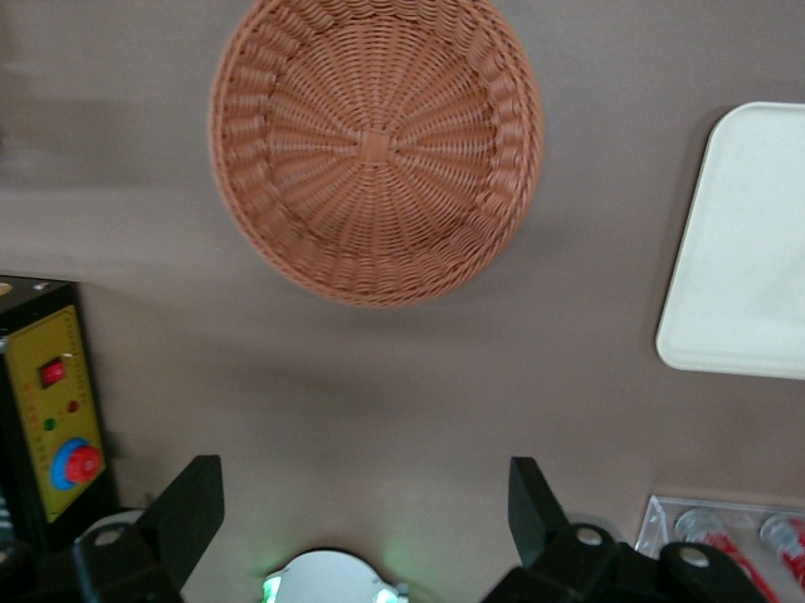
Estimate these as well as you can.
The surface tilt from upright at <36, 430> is 1°.
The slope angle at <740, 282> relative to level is 0°.
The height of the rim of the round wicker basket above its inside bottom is 4.5 cm.
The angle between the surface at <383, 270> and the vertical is 42°.
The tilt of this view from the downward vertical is 21°.
